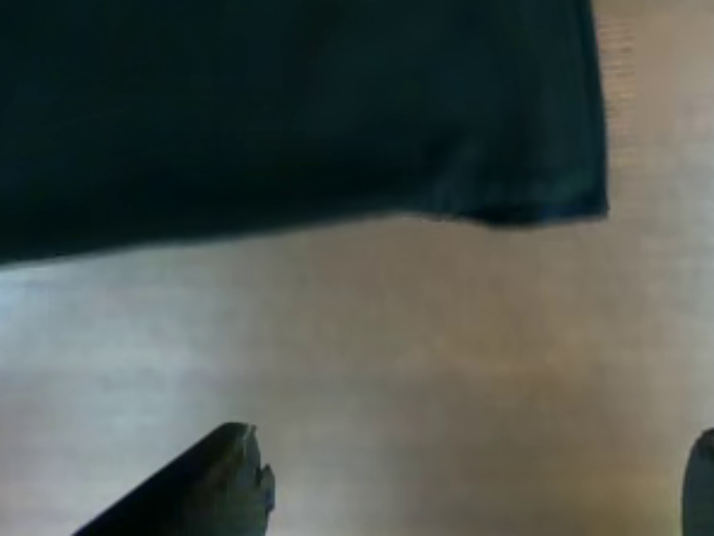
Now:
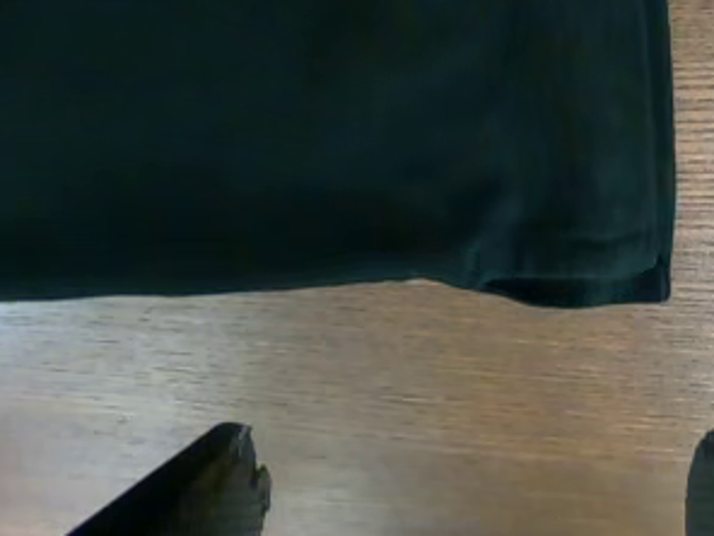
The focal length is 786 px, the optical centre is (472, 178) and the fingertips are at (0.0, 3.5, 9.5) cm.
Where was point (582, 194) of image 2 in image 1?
[531, 132]
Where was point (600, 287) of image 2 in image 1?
[550, 209]
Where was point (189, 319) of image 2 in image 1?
[195, 274]
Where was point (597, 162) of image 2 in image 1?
[541, 105]
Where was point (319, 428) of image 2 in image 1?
[318, 361]
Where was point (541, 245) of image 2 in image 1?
[499, 177]
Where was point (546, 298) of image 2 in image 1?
[506, 221]
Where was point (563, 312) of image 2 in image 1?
[519, 235]
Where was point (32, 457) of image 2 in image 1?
[63, 414]
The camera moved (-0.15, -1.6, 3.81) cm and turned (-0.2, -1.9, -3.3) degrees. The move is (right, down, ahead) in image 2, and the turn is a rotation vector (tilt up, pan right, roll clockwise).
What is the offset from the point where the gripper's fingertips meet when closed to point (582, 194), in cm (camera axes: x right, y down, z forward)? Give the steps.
In image 1: (531, 132)
Lens distortion: small
With the camera's turn undone = (531, 132) rotated by (0.2, 1.9, 3.3) degrees = (560, 133)
Disparity in y = 133 - 194 = -61 px
Pixels from centre = 133 - 178 = -45 px
Depth = (focal length * move down - pixels from centre * move ahead) / disparity = (786 * (-1.6) - (-45) * 3.81) / (-61) = (-1257.6 - (-171.45)) / (-61) = -1086.15 / (-61) = 17.8 cm
Right of the camera = (x - centre x) * depth / focal length = (582 - 472) * 17.8 / 786 = 2.5 cm
Down from the camera = (y - centre y) * depth / focal length = (194 - 178) * 17.8 / 786 = 0.4 cm
Offset = (right, down, depth) - fingertips = (2.5, 0.4, 17.8) - (0.0, 3.5, 9.5) = (2.5, -3.1, 8.3) cm
Between the fingers? no
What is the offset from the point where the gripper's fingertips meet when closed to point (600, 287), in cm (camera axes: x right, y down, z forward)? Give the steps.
In image 1: (550, 209)
Lens distortion: small
With the camera's turn undone = (550, 209) rotated by (0.2, 1.9, 3.3) degrees = (575, 212)
Disparity in y = 212 - 287 = -75 px
Pixels from centre = 212 - 178 = 34 px
Depth = (focal length * move down - pixels from centre * move ahead) / disparity = (786 * (-1.6) - 34 * 3.81) / (-75) = (-1257.6 - 129.54) / (-75) = -1387.14 / (-75) = 18.5 cm
Right of the camera = (x - centre x) * depth / focal length = (600 - 472) * 18.5 / 786 = 3.0 cm
Down from the camera = (y - centre y) * depth / focal length = (287 - 178) * 18.5 / 786 = 2.6 cm
Offset = (right, down, depth) - fingertips = (3.0, 2.6, 18.5) - (0.0, 3.5, 9.5) = (3.0, -0.9, 9.0) cm
Between the fingers? no
